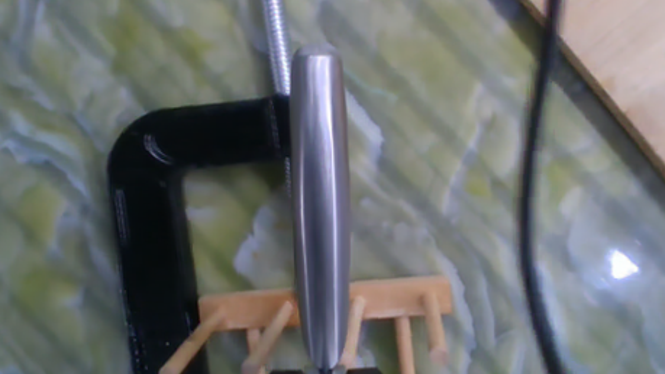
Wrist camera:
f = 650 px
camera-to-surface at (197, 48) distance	40 centimeters.
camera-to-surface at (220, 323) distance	40 centimeters.
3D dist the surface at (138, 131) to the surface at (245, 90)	7 centimeters.
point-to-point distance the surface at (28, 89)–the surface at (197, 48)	11 centimeters.
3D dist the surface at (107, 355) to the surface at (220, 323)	9 centimeters.
